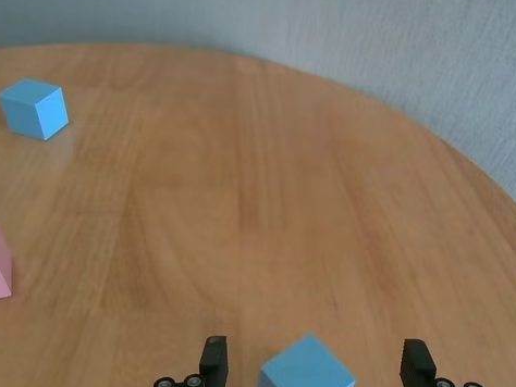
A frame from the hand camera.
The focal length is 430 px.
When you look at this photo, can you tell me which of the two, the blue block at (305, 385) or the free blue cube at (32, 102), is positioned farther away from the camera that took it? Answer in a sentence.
The more distant is the free blue cube.
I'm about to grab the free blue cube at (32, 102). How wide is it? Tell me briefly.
Approximately 42 mm.
